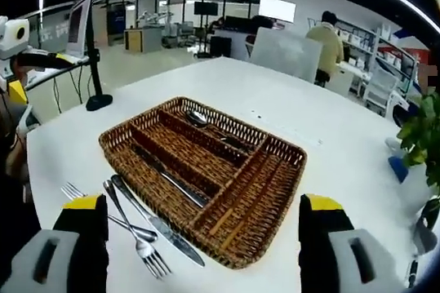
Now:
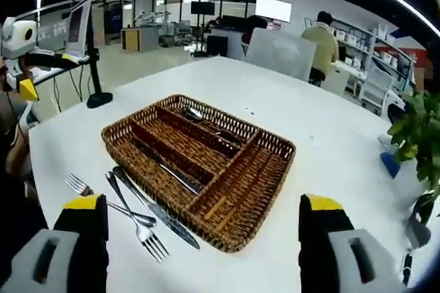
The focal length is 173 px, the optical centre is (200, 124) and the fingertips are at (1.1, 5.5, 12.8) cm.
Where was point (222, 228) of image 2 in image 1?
[229, 243]
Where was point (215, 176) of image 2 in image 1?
[222, 188]
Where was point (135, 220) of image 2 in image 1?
[134, 234]
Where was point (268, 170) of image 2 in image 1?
[277, 178]
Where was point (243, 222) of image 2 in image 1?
[251, 236]
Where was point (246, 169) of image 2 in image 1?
[254, 178]
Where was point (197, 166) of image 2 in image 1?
[202, 176]
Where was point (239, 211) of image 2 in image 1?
[247, 225]
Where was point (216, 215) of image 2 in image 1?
[222, 229]
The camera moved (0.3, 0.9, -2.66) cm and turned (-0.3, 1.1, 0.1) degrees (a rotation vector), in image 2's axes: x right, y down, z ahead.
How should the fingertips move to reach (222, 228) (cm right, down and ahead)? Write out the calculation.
Match in image 1: (229, 243)
Lens distortion: too large to triangulate
Depth ≈ 23.0 cm
Right of the camera ≈ 3.4 cm
Down from the camera ≈ 16.0 cm
From the fingertips = (right, down, depth) - fingertips = (3.4, 16.0, 23.0) - (1.1, 5.5, 12.8) = (2.3, 10.5, 10.2) cm
Between the fingers? no
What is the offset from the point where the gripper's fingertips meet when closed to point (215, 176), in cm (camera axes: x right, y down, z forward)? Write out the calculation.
Match in image 1: (222, 188)
Lens distortion: too large to triangulate
Depth ≈ 26.3 cm
Right of the camera ≈ 2.5 cm
Down from the camera ≈ 8.3 cm
From the fingertips = (right, down, depth) - fingertips = (2.5, 8.3, 26.3) - (1.1, 5.5, 12.8) = (1.4, 2.8, 13.5) cm
Between the fingers? no
